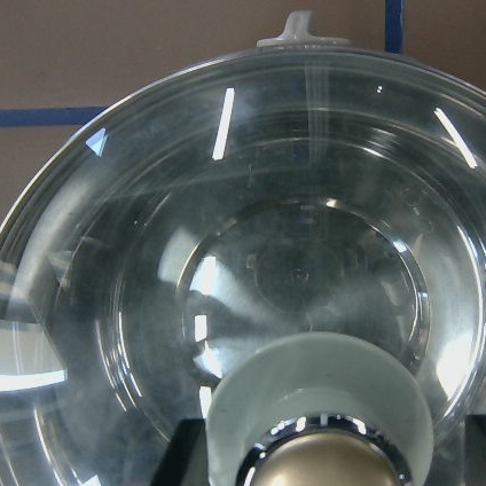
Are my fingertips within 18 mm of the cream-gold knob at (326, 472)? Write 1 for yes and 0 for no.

0

